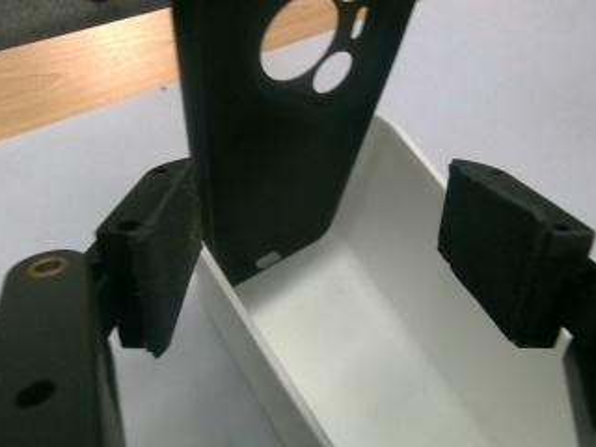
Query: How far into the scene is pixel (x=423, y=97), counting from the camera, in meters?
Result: 0.322
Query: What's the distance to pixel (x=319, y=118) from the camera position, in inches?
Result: 6.0
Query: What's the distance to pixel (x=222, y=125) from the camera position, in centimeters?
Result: 12.2
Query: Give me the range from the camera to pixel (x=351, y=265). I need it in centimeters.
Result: 23.7
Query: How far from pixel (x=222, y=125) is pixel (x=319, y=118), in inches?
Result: 1.7
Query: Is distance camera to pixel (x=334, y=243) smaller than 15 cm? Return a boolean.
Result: False
